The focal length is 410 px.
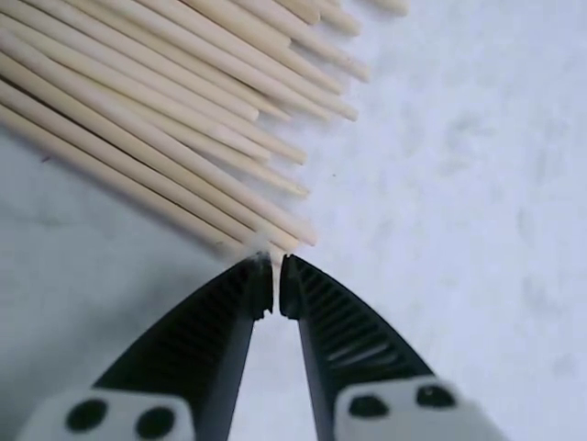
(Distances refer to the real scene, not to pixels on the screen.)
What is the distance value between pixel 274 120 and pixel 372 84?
0.046m

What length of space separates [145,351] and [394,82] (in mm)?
139

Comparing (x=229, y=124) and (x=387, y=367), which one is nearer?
(x=387, y=367)

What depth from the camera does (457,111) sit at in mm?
181

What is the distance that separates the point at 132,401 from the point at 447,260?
0.132m

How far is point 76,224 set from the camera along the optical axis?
0.440 feet

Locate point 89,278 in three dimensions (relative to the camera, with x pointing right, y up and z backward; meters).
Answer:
(-0.070, -0.019, -0.134)

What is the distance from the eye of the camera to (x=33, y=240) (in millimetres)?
130

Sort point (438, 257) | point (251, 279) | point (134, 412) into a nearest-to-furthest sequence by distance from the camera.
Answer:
point (134, 412), point (251, 279), point (438, 257)

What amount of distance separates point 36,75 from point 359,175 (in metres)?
0.115

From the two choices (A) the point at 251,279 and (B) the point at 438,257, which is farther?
(B) the point at 438,257

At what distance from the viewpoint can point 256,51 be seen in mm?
152

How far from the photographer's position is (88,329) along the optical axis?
0.436 feet

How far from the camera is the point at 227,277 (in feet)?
0.406

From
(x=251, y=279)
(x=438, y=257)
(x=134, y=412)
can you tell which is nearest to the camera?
(x=134, y=412)

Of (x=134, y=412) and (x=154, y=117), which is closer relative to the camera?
(x=134, y=412)

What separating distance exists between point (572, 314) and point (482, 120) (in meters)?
0.099

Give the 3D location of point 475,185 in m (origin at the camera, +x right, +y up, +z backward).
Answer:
(0.074, 0.016, -0.181)

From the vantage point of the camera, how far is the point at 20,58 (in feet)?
0.417

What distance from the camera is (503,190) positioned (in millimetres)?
184

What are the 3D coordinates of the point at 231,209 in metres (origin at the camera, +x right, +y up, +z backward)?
(-0.027, 0.004, -0.147)

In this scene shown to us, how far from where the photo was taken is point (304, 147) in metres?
0.160

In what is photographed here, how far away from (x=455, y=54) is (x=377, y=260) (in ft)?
0.320
